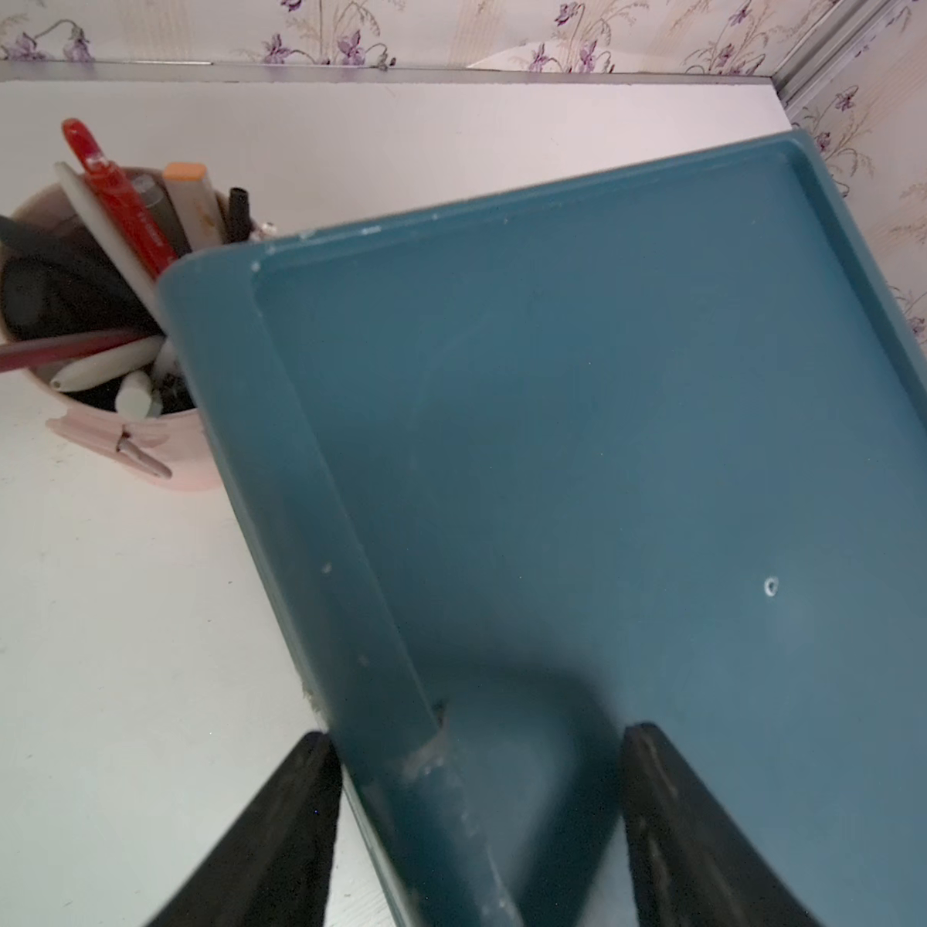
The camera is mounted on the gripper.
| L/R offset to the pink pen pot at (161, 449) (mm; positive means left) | 126 |
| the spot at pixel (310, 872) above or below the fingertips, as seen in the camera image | below |
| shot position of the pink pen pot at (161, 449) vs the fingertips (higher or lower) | higher |
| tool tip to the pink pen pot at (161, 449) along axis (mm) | 120 |
